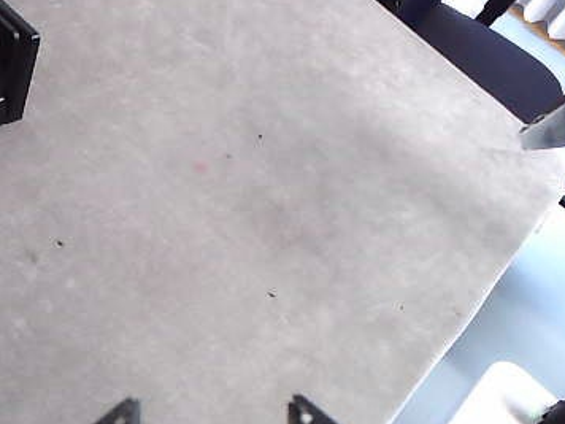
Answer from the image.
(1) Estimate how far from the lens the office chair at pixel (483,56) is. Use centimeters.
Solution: 175.1 centimeters
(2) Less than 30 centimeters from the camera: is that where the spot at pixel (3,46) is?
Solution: nope
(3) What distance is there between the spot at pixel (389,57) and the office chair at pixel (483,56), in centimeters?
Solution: 93.8 centimeters
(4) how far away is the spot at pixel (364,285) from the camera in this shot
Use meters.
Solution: 0.609 meters
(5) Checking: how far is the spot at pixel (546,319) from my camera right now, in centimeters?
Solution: 205.9 centimeters
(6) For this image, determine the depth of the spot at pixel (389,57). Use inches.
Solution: 35.0 inches
